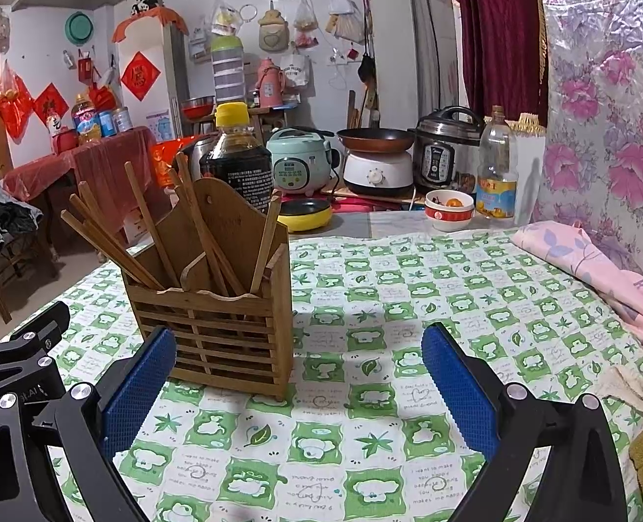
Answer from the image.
how much further is the surface at (x=151, y=147) than the surface at (x=87, y=305) from the cam
[m] Tell me briefly.
The surface at (x=151, y=147) is 1.46 meters farther back.
What distance separates the surface at (x=295, y=59) from the camera, in m? Tell me briefly.
That's 1.96 meters.
Checking: how far is the surface at (x=540, y=314) from my camera right now, in m? Tell me briefly.
0.34 meters or so.
Depth of the surface at (x=135, y=453) from the viewer, in m? Tell me briefly.
That's 0.19 meters.
How far are the surface at (x=540, y=314) and the surface at (x=295, y=59) from each other, in m? Tell me briefly.
About 2.35 meters.
